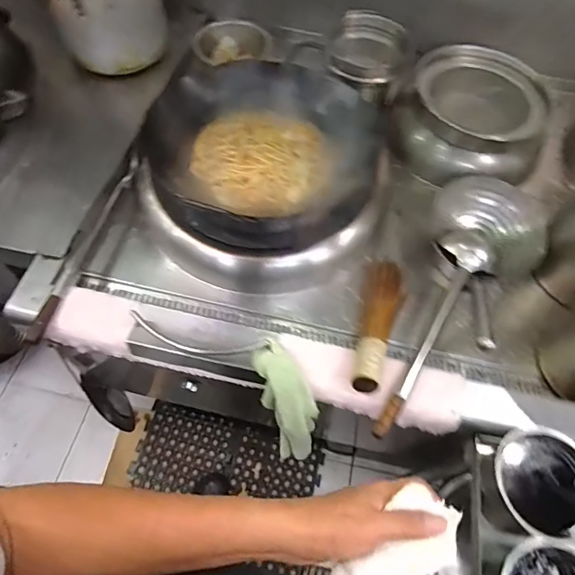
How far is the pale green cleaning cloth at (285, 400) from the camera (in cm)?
73.7
